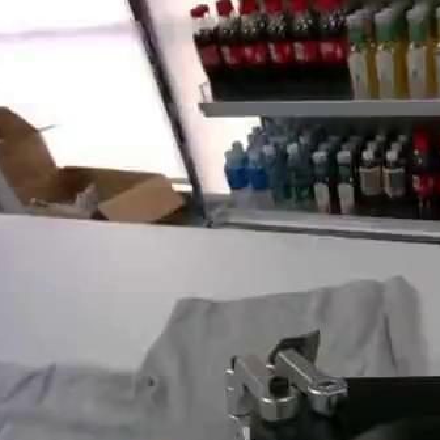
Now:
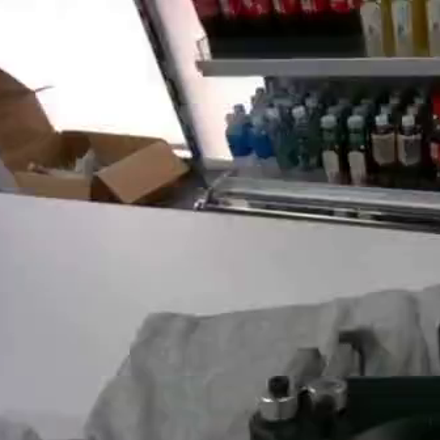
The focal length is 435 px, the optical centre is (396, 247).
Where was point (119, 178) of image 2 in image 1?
[119, 211]
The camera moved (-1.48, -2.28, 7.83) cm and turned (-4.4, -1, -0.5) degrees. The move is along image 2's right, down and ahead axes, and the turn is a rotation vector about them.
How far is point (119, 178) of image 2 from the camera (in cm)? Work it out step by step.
In image 1: (119, 211)
Lens distortion: small
With the camera's turn undone = (119, 211) rotated by (4.4, 1, 0.5) degrees = (127, 175)
Disparity in x = 127 - 119 = 8 px, too small to triangulate
Depth ≈ 103.6 cm
